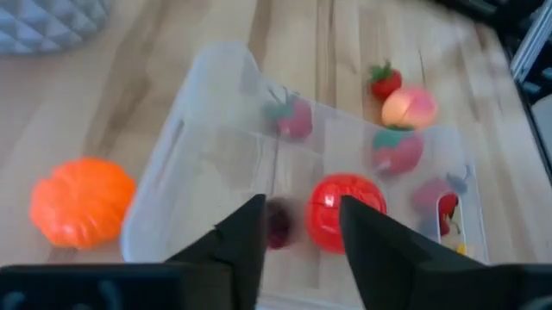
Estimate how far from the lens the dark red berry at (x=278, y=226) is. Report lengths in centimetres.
21.2 cm.
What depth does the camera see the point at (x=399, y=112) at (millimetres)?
The depth is 269 mm.
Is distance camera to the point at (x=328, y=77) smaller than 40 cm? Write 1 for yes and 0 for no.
1
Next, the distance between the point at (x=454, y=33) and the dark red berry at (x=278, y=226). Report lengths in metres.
0.423 m
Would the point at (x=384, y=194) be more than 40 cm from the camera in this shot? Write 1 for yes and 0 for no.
0
